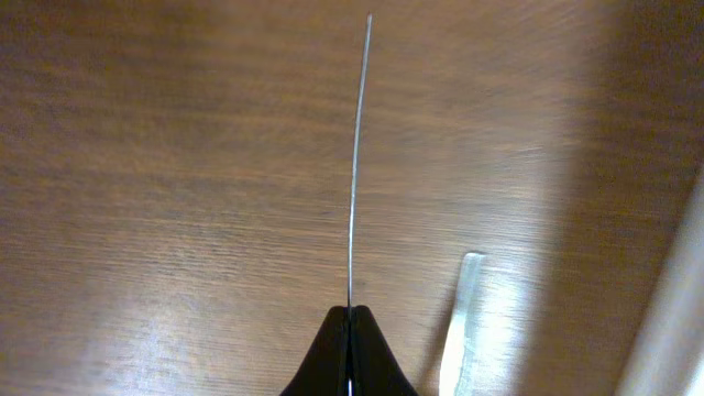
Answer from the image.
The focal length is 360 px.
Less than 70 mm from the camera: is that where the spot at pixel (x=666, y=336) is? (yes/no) No
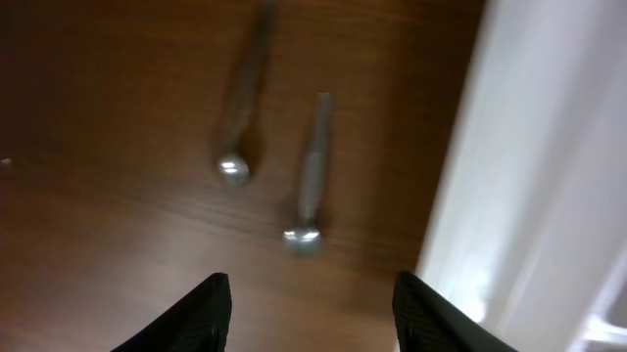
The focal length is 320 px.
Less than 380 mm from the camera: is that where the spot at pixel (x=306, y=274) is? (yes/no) Yes
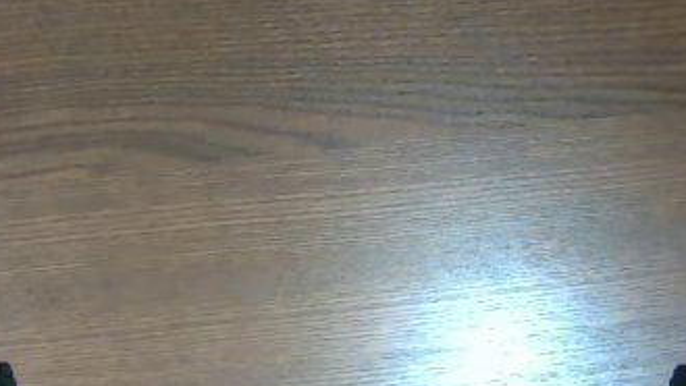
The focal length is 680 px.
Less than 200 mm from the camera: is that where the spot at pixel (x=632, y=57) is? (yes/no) No
